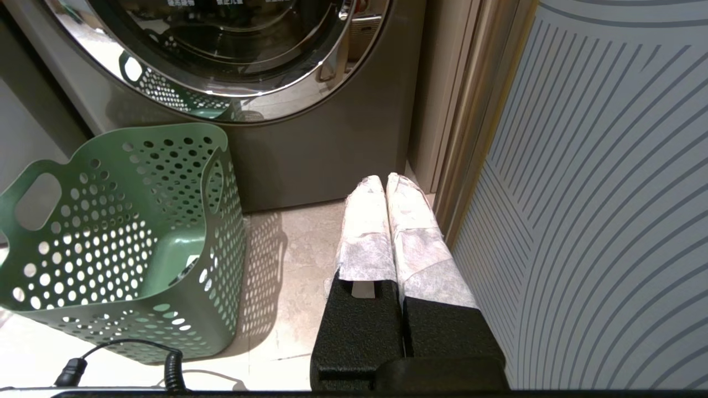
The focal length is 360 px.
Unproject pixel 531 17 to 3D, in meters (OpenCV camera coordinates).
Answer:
(0.156, -0.162, 0.319)

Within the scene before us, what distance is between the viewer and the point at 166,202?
815 mm

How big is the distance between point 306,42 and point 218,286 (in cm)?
44.8

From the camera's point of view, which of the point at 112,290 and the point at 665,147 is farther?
the point at 112,290

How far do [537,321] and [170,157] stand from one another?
71.3 cm

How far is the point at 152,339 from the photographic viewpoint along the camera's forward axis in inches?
22.17

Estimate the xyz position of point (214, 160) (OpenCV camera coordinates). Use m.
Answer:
(-0.229, -0.061, 0.577)

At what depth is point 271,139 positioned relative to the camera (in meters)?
0.761

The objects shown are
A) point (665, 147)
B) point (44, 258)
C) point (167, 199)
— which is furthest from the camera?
point (167, 199)

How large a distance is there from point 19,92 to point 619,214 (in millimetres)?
902

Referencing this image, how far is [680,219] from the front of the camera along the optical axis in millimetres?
220

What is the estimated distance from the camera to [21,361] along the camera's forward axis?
2.259 feet

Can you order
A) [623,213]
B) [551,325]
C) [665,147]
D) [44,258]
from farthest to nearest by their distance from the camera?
[44,258], [551,325], [623,213], [665,147]

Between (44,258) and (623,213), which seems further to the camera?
(44,258)

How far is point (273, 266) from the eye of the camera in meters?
0.832

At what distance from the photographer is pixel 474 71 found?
39.1 cm

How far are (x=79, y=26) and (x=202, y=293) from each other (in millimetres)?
451

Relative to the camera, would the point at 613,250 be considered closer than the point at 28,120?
Yes

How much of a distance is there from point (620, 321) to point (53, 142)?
946 millimetres

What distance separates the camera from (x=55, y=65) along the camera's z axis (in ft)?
1.979

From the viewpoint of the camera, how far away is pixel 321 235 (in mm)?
892

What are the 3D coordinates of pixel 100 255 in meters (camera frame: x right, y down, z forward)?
(-0.484, 0.108, 0.669)

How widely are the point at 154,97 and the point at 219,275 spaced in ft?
1.126
